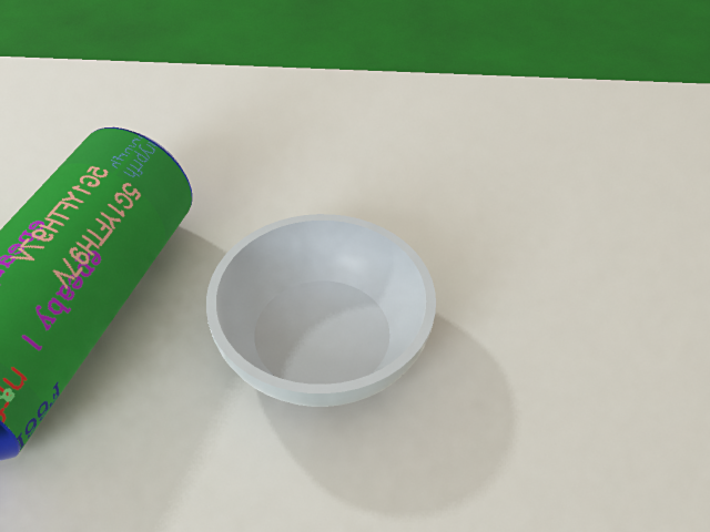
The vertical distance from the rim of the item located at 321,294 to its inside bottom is 2.5 centimetres.
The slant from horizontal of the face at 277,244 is 76°.
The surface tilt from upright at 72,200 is 82°.
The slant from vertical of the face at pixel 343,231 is 7°.
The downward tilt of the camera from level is 49°.
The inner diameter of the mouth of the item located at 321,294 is 8.0 centimetres.
